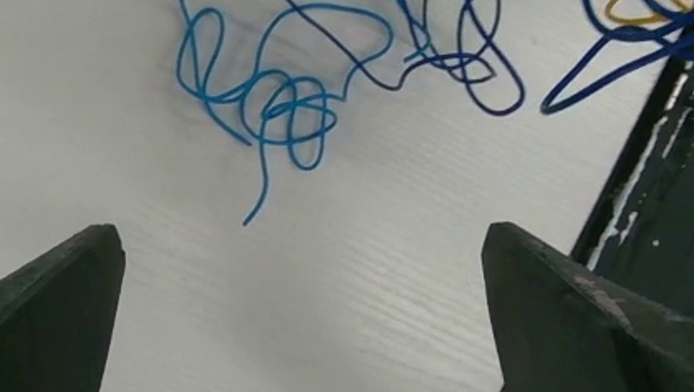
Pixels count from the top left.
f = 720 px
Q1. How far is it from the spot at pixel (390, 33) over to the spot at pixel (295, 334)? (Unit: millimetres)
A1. 139 mm

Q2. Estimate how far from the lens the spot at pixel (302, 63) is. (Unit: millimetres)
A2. 306 mm

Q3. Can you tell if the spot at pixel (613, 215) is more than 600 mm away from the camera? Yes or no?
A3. no

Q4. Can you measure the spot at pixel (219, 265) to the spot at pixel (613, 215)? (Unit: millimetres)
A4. 179 mm

